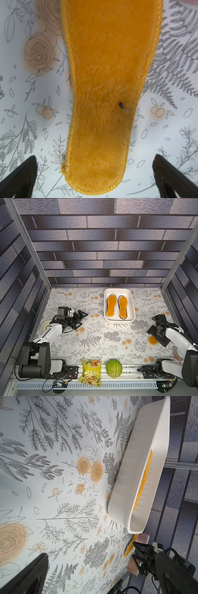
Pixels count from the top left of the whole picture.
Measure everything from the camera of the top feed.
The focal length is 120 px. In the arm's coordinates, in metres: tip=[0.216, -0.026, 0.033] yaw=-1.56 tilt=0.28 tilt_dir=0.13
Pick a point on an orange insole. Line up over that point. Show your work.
Orange insole: pixel (109, 61)
Where the gripper would land: (95, 146)
Gap right in the picture ≈ 0.012 m
Gap up in the picture ≈ 0.075 m
Picture right, in the arm's axes = (cos(yaw), sin(yaw)) = (cos(-1.56), sin(-1.56)) = (0.011, -1.000)
Picture up, in the arm's axes = (-sin(yaw), cos(yaw)) = (1.000, 0.011)
Move = gap right × picture right + gap up × picture up = 0.012 × (0.011, -1.000) + 0.075 × (1.000, 0.011) = (0.075, -0.011) m
Target = tip + move = (0.216, -0.026) + (0.075, -0.011) = (0.291, -0.037) m
Distance to move = √(0.075² + (-0.011)²) = 0.076 m
Already lined up (within 0.02 m)? 0.076 ≥ 0.02, so no
